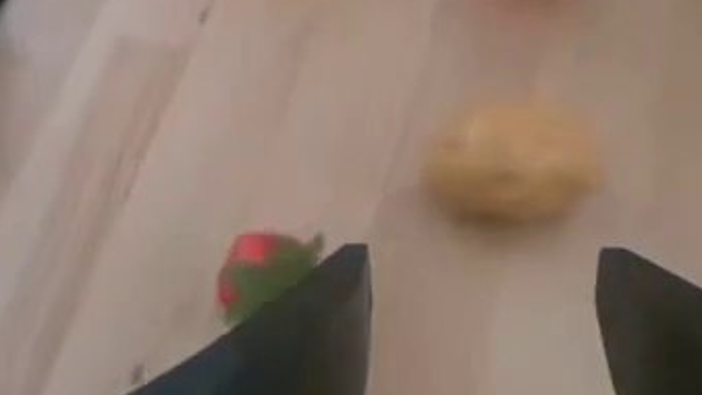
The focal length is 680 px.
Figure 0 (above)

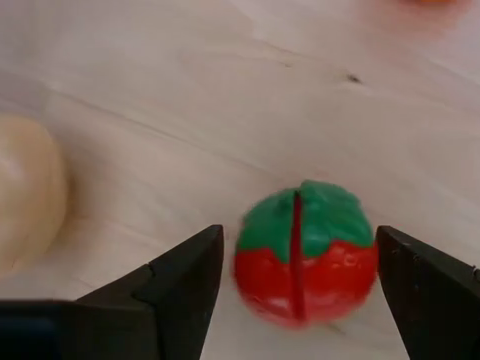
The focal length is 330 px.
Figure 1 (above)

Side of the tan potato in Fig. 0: right.
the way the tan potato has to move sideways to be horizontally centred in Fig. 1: right.
